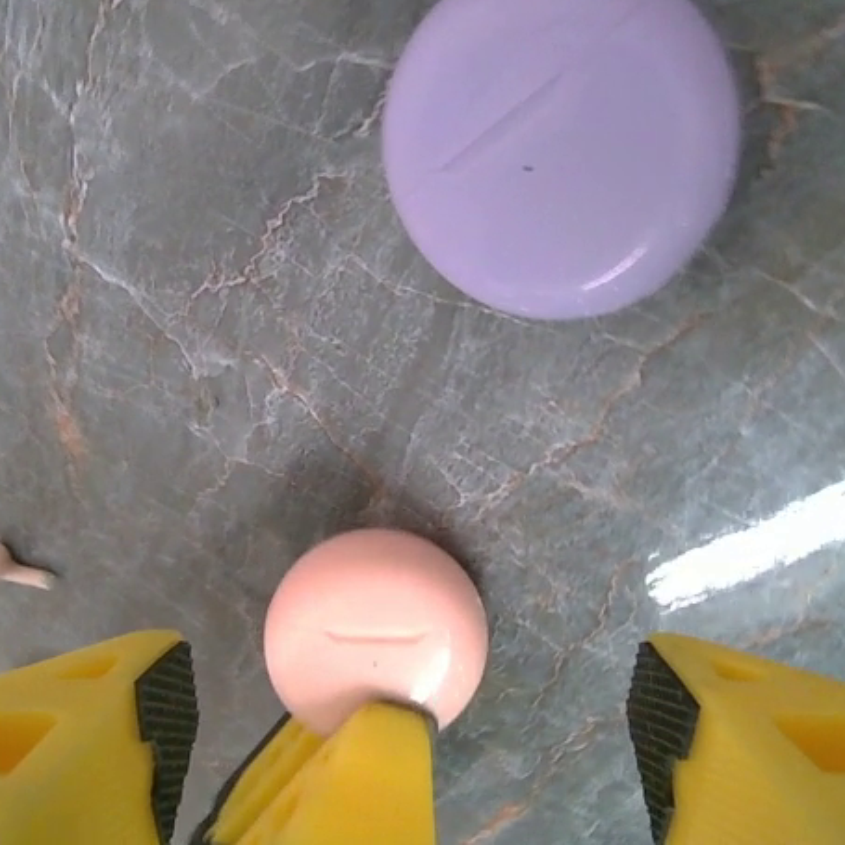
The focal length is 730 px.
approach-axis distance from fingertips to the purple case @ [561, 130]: 1.1 inches
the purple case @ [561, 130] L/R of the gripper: right
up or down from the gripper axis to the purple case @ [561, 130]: up
